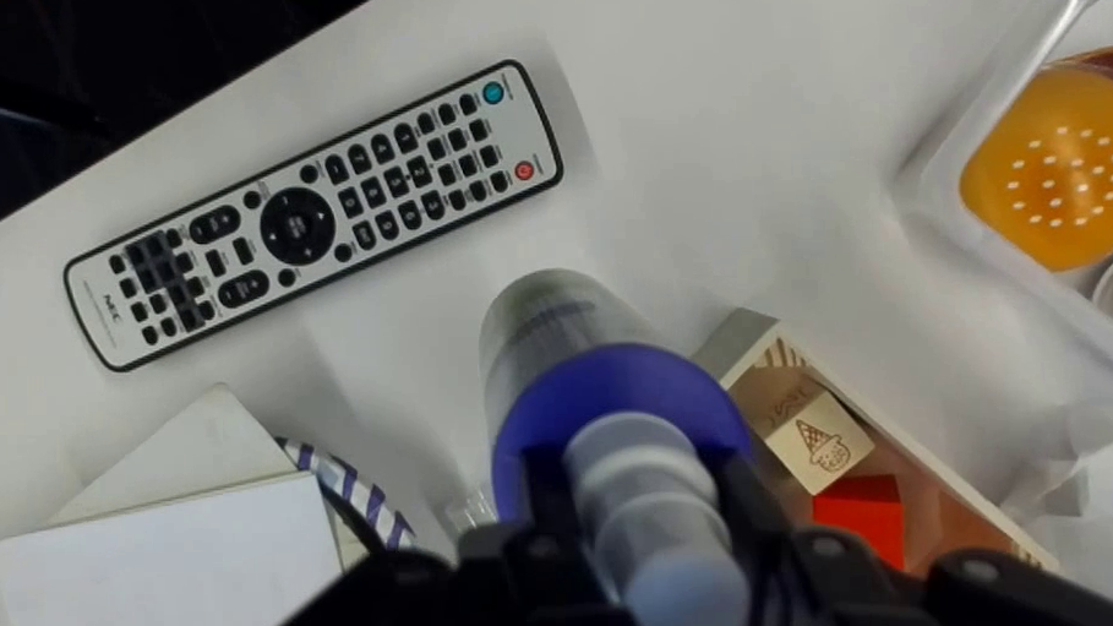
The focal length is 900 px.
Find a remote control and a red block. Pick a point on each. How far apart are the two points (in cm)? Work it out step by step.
Remote control: at (449, 158), depth ≈ 35.1 cm
Red block: at (857, 505), depth ≈ 34.8 cm
Difference across the image ≈ 20.8 cm
Depth difference = 35.1 - 34.8 = 0.3 cm
Distance = √(difference across the image² + depth difference²) = √(20.8² + 0.3²) = 20.8 cm
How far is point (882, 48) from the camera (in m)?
0.352
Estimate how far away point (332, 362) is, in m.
0.381
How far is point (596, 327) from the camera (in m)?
0.206
